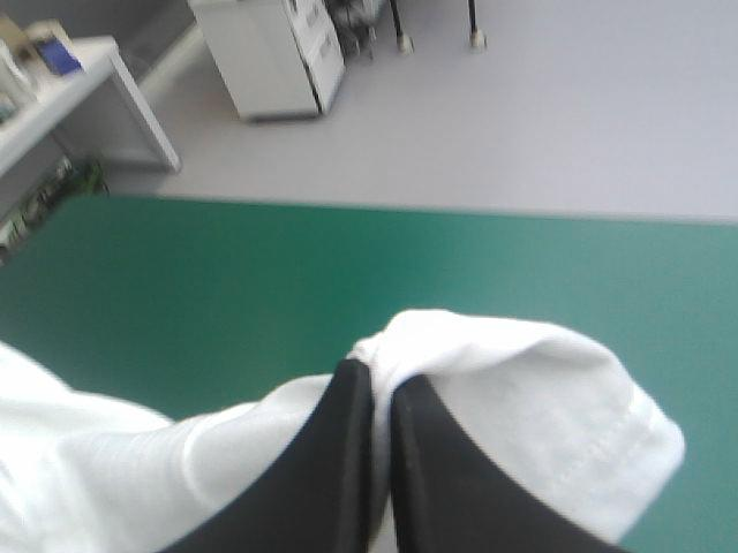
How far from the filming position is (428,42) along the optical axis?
104.30 inches

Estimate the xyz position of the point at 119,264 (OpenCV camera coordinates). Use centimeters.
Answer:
(-37.6, 2.2, 86.7)

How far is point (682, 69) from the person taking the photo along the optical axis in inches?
81.87

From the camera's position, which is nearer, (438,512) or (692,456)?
(438,512)

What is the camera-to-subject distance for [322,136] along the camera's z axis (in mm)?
2269

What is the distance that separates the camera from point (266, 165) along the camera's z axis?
7.262 feet

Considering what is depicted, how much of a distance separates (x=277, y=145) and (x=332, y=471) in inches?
90.14

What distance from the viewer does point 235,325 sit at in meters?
0.74

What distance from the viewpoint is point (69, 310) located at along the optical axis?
2.682ft

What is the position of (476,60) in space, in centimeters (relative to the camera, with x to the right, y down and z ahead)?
(46.4, -80.8, 244.0)

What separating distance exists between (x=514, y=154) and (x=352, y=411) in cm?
195.1

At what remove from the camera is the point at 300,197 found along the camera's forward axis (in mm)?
2026

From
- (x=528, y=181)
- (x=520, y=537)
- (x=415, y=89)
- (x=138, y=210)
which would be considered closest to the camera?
(x=520, y=537)

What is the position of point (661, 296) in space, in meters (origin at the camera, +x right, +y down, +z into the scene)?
(0.329, 0.053, 0.645)

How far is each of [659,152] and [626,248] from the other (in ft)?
4.21

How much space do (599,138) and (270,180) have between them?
3.822ft

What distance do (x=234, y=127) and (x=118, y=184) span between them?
531mm

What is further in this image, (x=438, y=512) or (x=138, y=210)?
(x=138, y=210)

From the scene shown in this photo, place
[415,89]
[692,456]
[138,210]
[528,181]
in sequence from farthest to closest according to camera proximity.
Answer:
1. [415,89]
2. [528,181]
3. [138,210]
4. [692,456]

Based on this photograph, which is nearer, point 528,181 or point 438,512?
point 438,512

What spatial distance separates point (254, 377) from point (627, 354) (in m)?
0.41

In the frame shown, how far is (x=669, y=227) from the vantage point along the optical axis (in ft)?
2.34

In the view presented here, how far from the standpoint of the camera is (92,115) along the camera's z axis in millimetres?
2116
